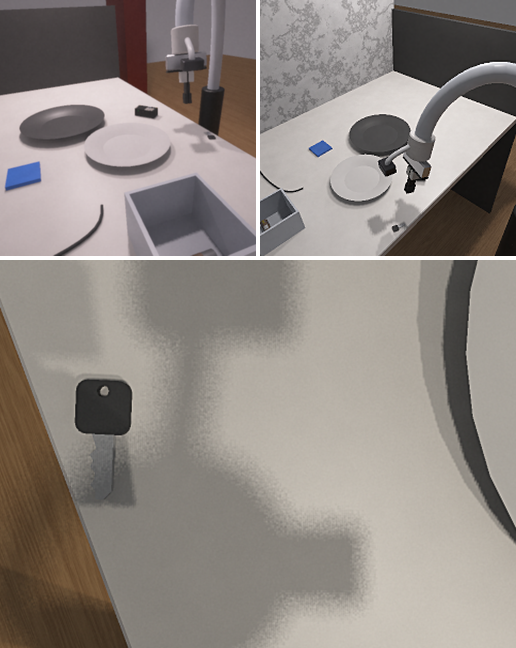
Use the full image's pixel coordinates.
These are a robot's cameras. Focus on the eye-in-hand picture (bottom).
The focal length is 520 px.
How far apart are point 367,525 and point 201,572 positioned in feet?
0.196

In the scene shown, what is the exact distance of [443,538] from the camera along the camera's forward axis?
17.7 centimetres

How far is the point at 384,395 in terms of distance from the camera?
177 millimetres

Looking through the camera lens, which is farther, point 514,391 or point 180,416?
point 180,416

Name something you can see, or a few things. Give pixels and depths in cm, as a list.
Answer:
- key (103, 426): 17.9 cm

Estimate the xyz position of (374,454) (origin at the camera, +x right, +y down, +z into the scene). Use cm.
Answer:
(4.0, 0.0, 17.8)

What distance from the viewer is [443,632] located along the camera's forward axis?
0.177 metres

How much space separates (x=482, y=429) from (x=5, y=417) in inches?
35.91

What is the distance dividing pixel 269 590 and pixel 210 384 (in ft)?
0.244

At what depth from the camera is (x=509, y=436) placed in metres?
0.158

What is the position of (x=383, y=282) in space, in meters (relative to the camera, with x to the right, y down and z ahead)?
(0.043, -0.058, 0.176)

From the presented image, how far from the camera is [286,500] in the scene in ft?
0.589

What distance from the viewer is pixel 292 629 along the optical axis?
0.180 metres

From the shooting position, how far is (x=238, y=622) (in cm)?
18.1

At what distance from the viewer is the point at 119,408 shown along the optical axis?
0.586 feet

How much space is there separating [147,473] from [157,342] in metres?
0.045
